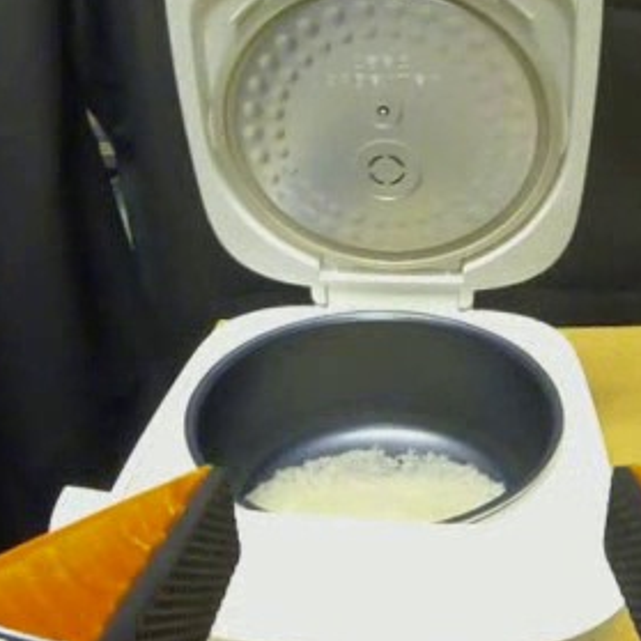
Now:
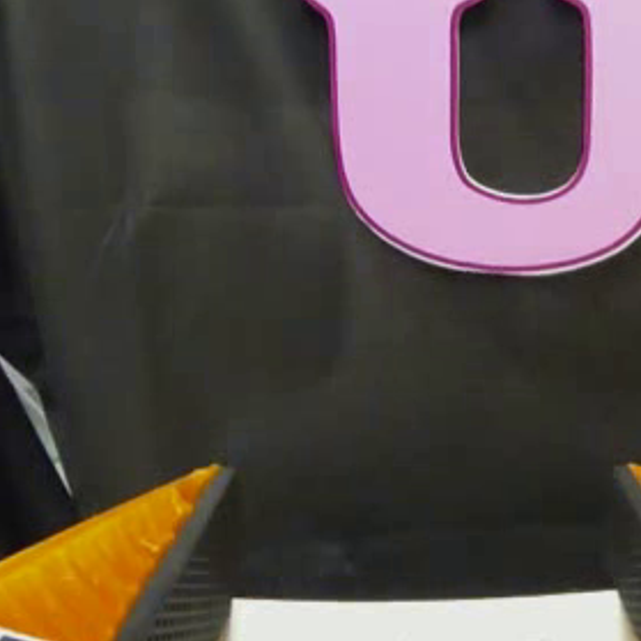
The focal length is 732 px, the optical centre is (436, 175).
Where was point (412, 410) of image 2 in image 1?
hidden
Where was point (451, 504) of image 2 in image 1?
hidden
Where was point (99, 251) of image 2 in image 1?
hidden
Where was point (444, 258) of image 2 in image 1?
hidden
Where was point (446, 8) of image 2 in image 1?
out of view
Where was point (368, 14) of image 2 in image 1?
out of view
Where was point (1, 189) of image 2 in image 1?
out of view
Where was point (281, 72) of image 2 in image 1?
out of view
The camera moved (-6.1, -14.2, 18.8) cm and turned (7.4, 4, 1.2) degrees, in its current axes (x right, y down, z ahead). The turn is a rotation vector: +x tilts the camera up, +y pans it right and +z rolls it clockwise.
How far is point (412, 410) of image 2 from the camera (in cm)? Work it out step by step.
In image 1: hidden, so can't triangulate
Estimated depth ≈ 56.1 cm
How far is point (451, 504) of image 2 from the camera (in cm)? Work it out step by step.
In image 1: hidden, so can't triangulate
Estimated depth ≈ 57.3 cm
